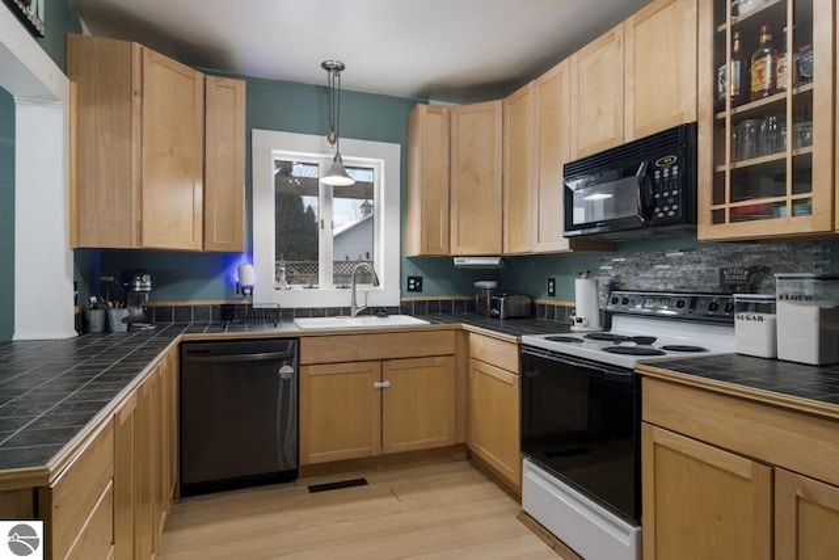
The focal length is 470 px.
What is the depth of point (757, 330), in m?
1.669
